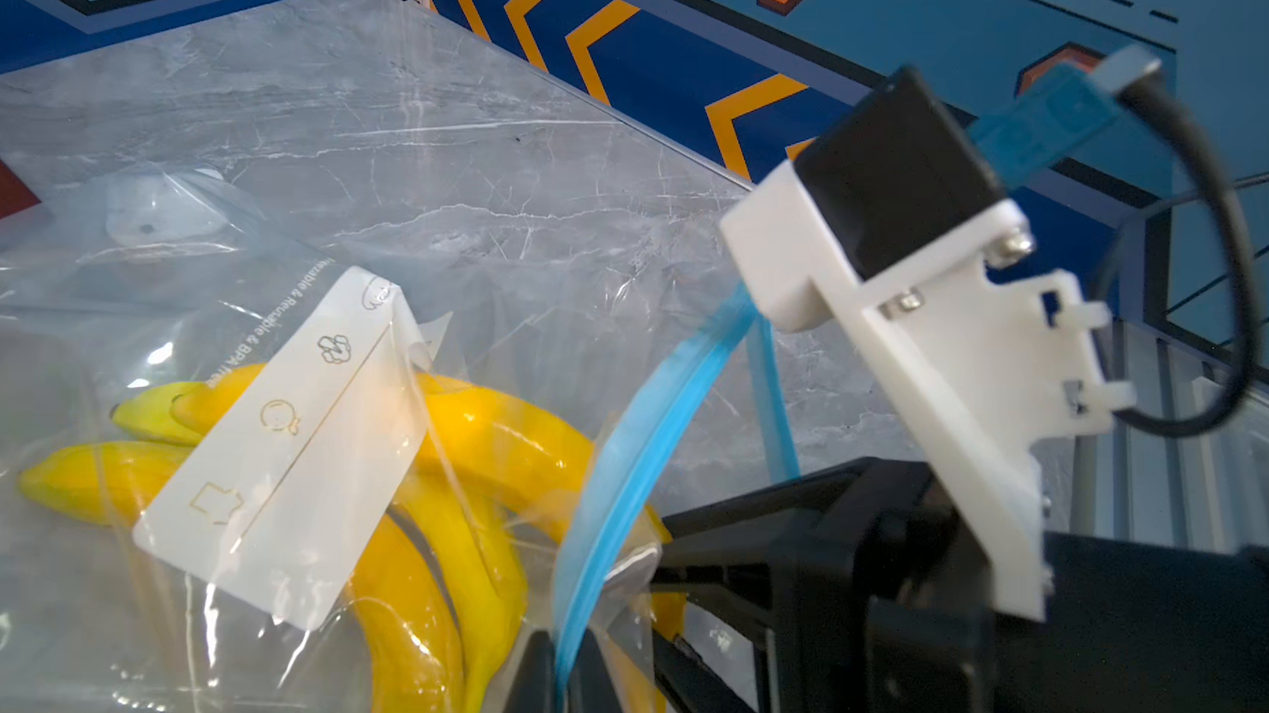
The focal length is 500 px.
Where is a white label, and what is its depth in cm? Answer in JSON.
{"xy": [265, 515], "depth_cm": 14.9}
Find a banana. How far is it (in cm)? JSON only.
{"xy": [146, 419], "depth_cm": 19.8}
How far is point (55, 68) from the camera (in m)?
0.366
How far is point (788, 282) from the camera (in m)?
0.114
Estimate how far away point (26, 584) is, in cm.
18.5
